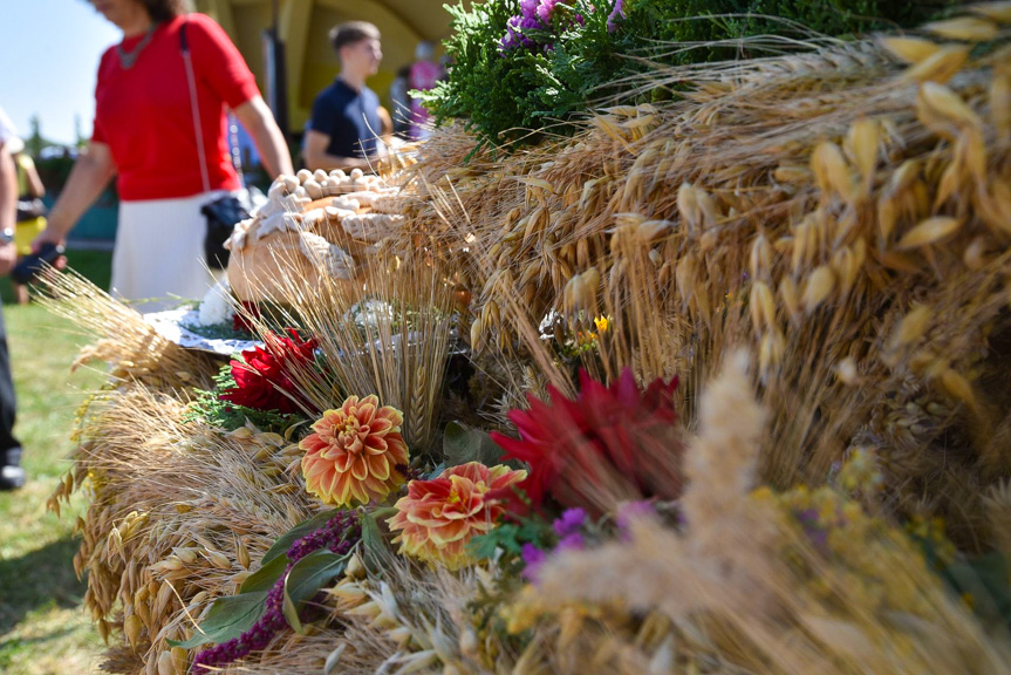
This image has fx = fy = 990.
To pick up the red short-sleeved top, how wide is it across? Report lengths in m. Roughly is fine. Tell me briefly.
Answer: It measures about 0.4 meters.
Work out which of the black handbag at pixel 221,205 and the man in navy blue shirt is closer to the camera. Tell me briefly.
Answer: Closer: the black handbag
size check: the red short-sleeved top or the black handbag at pixel 221,205, which wins? Tell me briefly.
Answer: The black handbag, in real size.
The red short-sleeved top is how far from the camera? Report lengths in m. Roughly is fine. Tell me briefly.
Answer: 3.1 meters or so.
